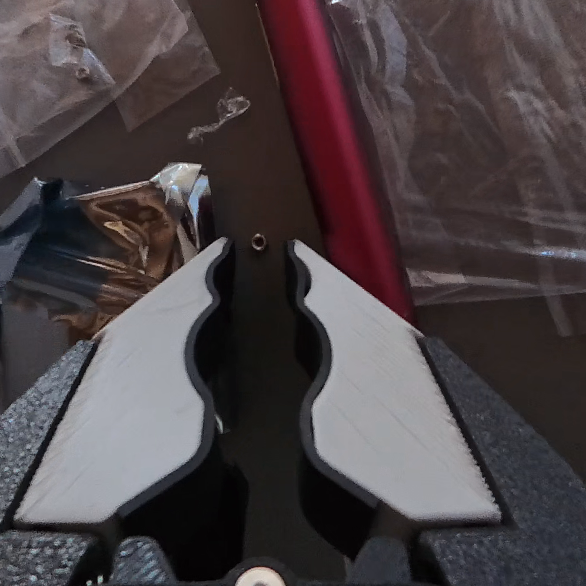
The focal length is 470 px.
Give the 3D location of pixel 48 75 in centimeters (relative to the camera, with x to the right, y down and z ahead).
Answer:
(-8.8, -7.7, 16.3)

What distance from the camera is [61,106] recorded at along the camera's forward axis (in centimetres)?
16.4

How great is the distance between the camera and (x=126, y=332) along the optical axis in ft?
0.31

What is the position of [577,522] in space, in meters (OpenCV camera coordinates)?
(0.037, 0.031, 0.065)

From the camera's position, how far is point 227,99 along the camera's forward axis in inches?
6.37

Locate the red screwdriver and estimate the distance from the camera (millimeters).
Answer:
[304, 67], 140 millimeters

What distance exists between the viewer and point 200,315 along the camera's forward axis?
3.90 inches

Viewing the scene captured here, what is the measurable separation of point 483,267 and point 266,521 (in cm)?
10.4

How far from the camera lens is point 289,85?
0.467 feet

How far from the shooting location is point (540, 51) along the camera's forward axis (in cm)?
14.6

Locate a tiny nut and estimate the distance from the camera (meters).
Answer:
(258, 242), 0.158 meters

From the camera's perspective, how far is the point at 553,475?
2.81 inches

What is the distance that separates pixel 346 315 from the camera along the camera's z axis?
4.01 inches
